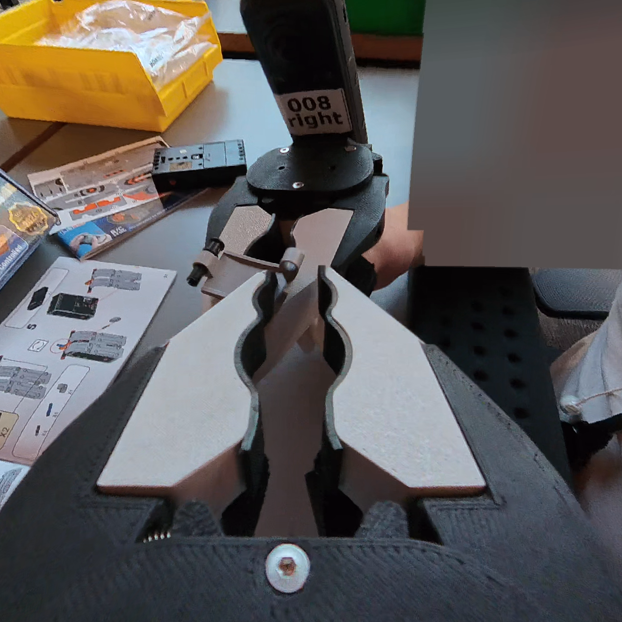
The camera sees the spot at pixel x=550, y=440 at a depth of 9.3 in.
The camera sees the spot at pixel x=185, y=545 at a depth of 2.1 in.
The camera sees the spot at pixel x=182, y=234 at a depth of 15.1 in.
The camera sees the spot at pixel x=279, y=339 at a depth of 5.9 in.
